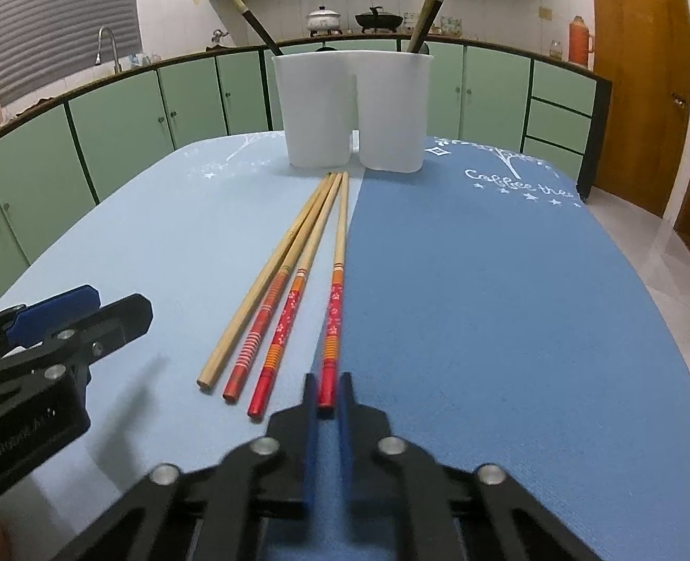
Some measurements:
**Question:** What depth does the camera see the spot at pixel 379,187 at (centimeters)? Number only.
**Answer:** 27.9

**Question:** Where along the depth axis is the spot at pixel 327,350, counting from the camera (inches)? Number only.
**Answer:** 5.4

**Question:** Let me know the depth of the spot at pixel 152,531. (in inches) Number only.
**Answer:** 1.5

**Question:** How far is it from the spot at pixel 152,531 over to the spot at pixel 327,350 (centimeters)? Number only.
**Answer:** 10.5

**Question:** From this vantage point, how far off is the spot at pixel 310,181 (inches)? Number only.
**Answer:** 11.5

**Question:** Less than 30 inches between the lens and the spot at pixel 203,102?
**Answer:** No

